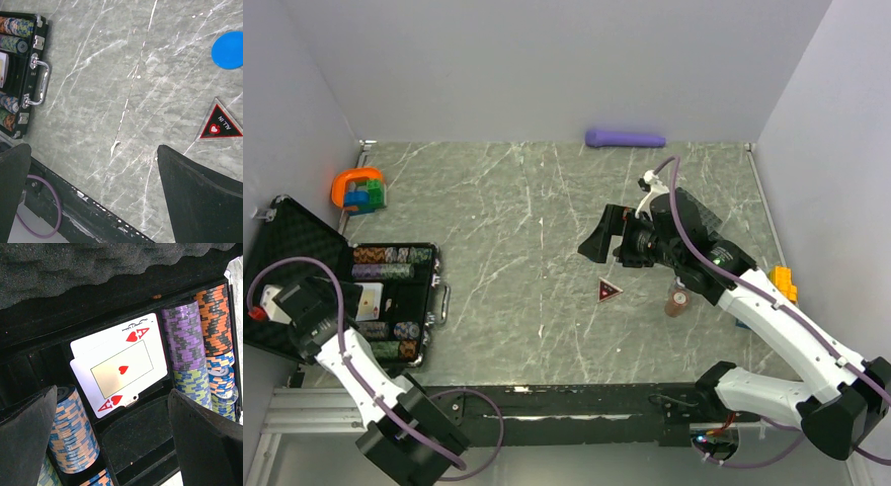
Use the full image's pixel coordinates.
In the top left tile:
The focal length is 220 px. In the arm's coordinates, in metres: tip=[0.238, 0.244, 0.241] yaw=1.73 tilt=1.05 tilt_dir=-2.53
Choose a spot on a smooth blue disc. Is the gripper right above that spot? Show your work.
Smooth blue disc: at (232, 49)
Where the gripper would land: (190, 135)
Offset right in the picture ≈ 0.058 m
Offset up in the picture ≈ 0.117 m
Picture right, in the arm's axes = (cos(yaw), sin(yaw)) = (cos(1.73), sin(1.73)) = (-0.159, 0.987)
Picture up, in the arm's axes = (-sin(yaw), cos(yaw)) = (-0.987, -0.159)
Move = offset right × picture right + offset up × picture up = 0.058 × (-0.159, 0.987) + 0.117 × (-0.987, -0.159) = (-0.125, 0.039) m
Target = tip + move = (0.238, 0.244) + (-0.125, 0.039) = (0.113, 0.283) m
Distance to move = √((-0.125)² + 0.039²) = 0.131 m
Lined up (within 0.02 m)? 0.131 ≥ 0.02, so no
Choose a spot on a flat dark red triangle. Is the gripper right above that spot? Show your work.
Flat dark red triangle: at (220, 125)
Where the gripper would land: (190, 135)
Offset right in the picture ≈ 0.042 m
Offset up in the picture ≈ 0.016 m
Picture right, in the arm's axes = (cos(yaw), sin(yaw)) = (cos(1.73), sin(1.73)) = (-0.159, 0.987)
Picture up, in the arm's axes = (-sin(yaw), cos(yaw)) = (-0.987, -0.159)
Move = offset right × picture right + offset up × picture up = 0.042 × (-0.159, 0.987) + 0.016 × (-0.987, -0.159) = (-0.022, 0.039) m
Target = tip + move = (0.238, 0.244) + (-0.022, 0.039) = (0.216, 0.283) m
Distance to move = √((-0.022)² + 0.039²) = 0.045 m
Lined up (within 0.02 m)? 0.045 ≥ 0.02, so no
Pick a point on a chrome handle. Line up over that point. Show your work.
Chrome handle: at (45, 83)
Where the gripper would land: (190, 135)
Offset right in the picture ≈ -0.320 m
Offset up in the picture ≈ 0.112 m
Picture right, in the arm's axes = (cos(yaw), sin(yaw)) = (cos(1.73), sin(1.73)) = (-0.159, 0.987)
Picture up, in the arm's axes = (-sin(yaw), cos(yaw)) = (-0.987, -0.159)
Move = offset right × picture right + offset up × picture up = -0.320 × (-0.159, 0.987) + 0.112 × (-0.987, -0.159) = (-0.060, -0.334) m
Target = tip + move = (0.238, 0.244) + (-0.060, -0.334) = (0.178, -0.090) m
Distance to move = √((-0.060)² + (-0.334)²) = 0.339 m
Lined up before moving (within 0.02 m)? 0.339 ≥ 0.02, so no
